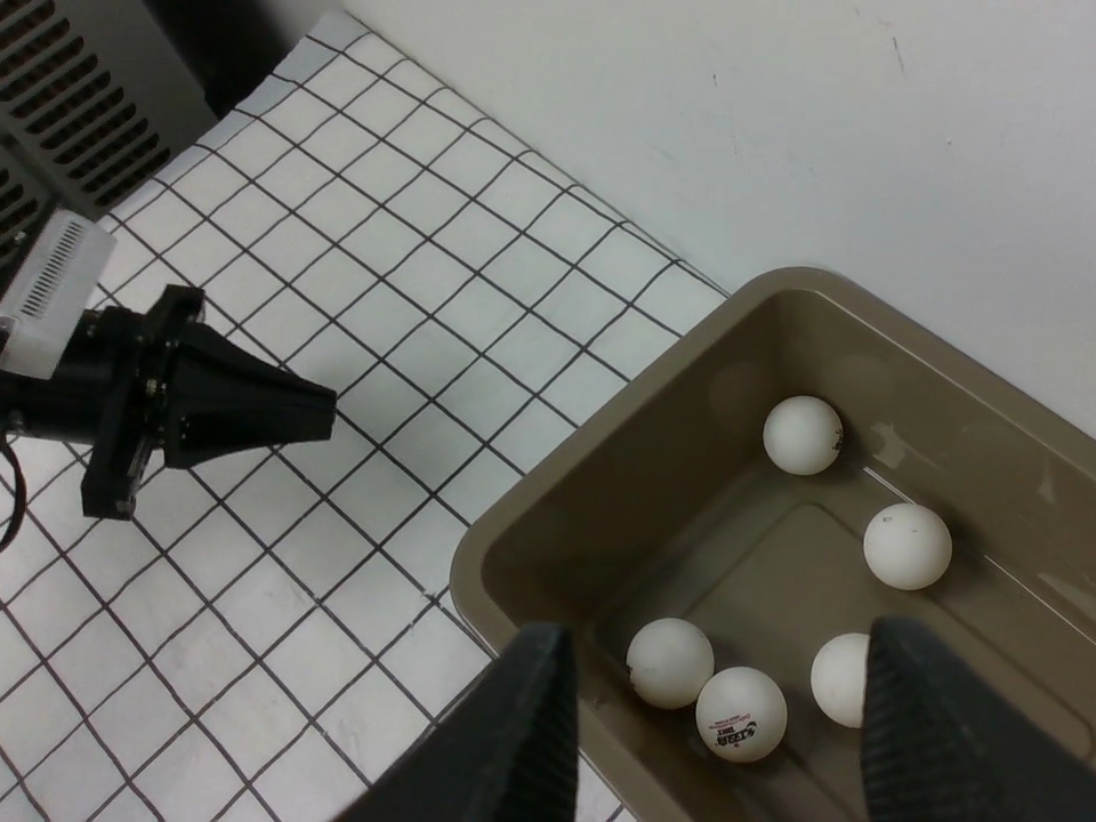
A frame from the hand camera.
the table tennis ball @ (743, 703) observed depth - 0.443 meters
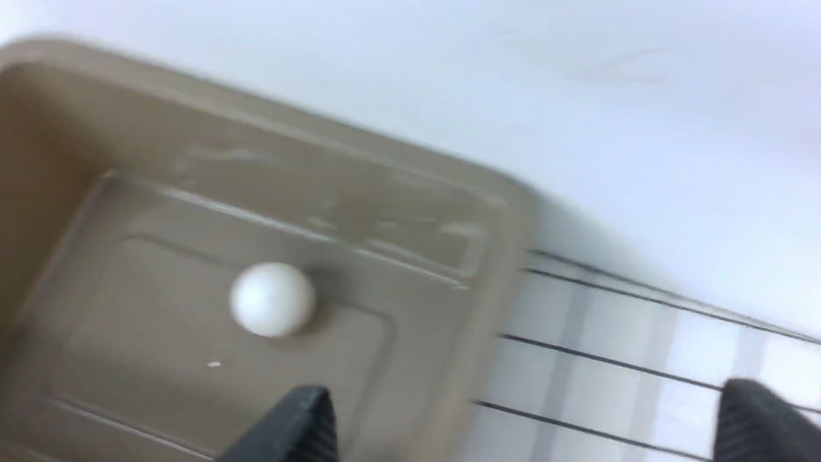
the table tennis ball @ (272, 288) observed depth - 0.380 meters
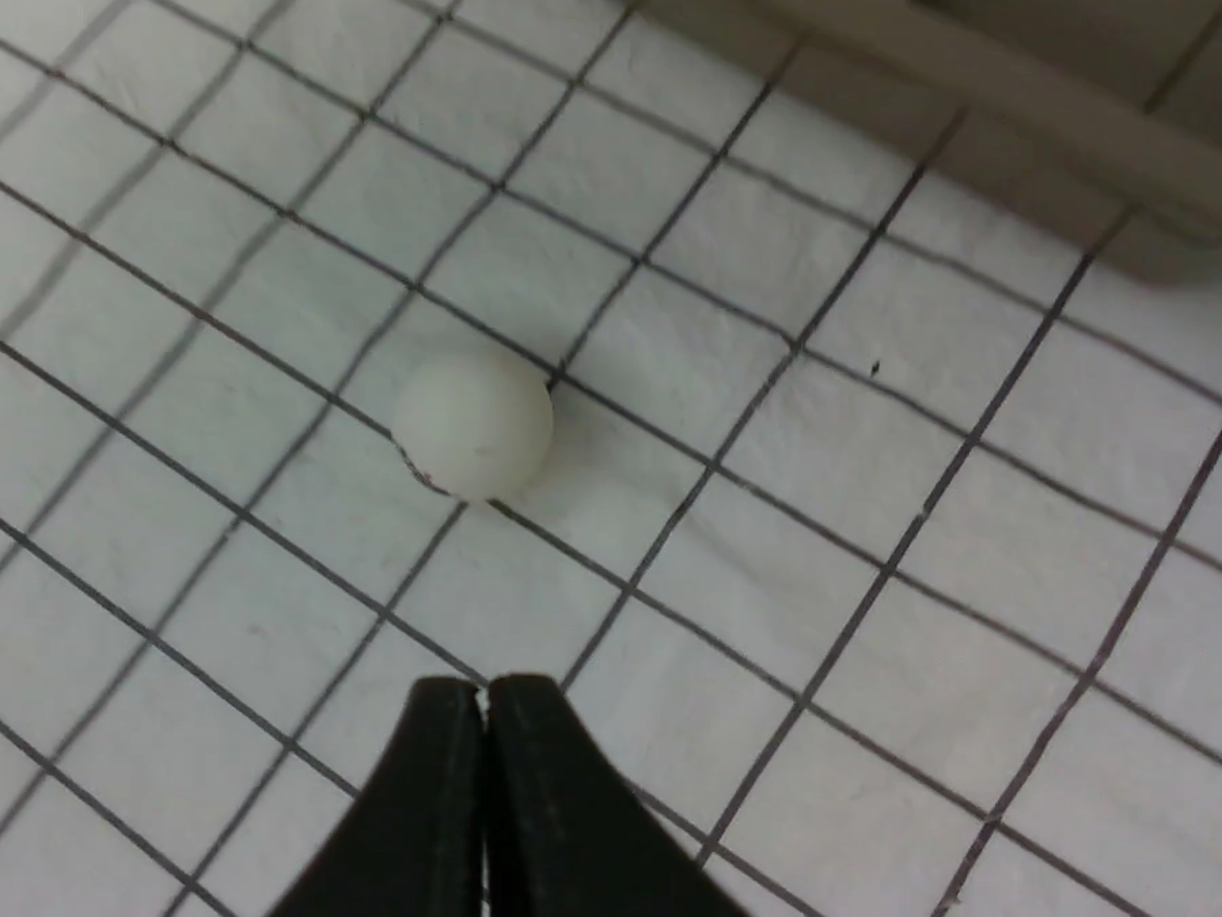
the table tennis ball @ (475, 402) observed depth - 0.331 meters
